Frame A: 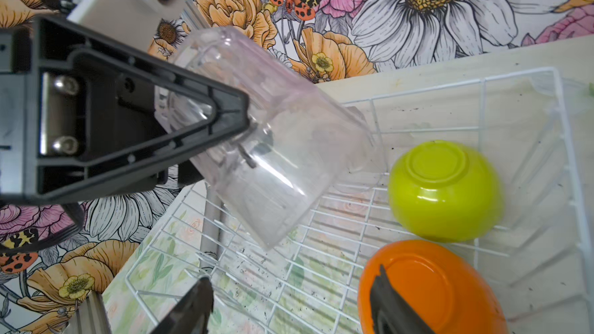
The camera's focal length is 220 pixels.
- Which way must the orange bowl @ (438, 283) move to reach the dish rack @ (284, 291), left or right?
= left
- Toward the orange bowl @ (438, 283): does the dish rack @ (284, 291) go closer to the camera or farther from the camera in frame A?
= closer
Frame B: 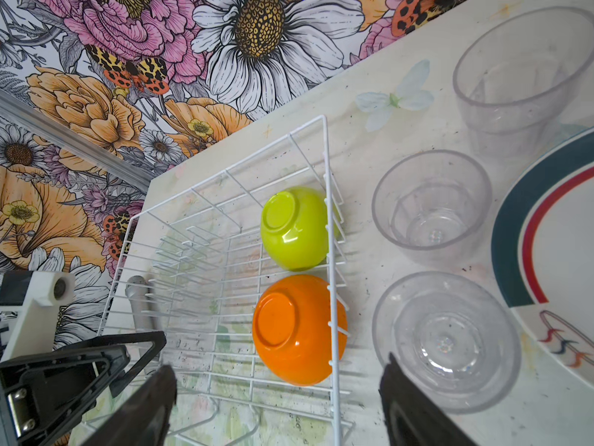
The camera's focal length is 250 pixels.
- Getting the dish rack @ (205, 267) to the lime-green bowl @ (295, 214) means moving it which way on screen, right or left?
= right
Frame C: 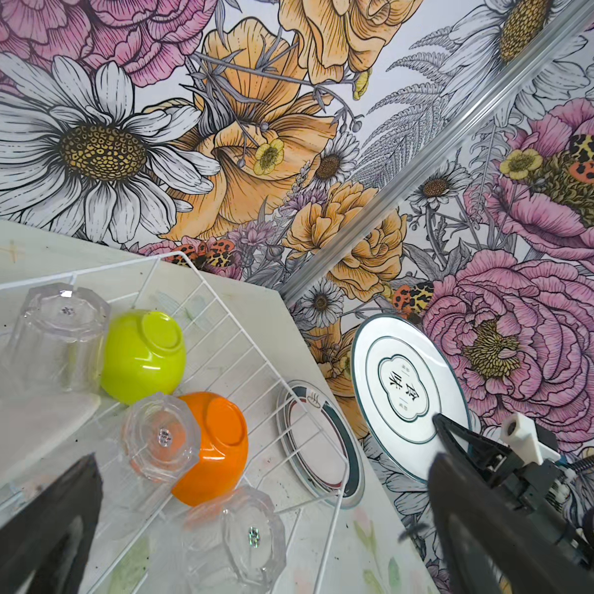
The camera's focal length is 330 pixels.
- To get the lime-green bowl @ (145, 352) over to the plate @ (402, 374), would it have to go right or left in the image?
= right
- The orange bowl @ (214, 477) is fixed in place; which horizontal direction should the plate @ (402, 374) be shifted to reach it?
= left
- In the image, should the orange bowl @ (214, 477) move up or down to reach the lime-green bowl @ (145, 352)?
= up
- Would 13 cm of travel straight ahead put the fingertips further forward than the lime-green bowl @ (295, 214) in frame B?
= no
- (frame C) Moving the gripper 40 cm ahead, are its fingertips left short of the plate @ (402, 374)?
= no
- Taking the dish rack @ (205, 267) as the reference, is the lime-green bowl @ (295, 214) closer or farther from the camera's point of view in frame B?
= closer
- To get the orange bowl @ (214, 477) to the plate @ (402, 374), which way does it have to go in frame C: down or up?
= up
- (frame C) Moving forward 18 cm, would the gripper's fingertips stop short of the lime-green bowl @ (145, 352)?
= yes
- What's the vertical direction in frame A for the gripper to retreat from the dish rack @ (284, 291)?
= up
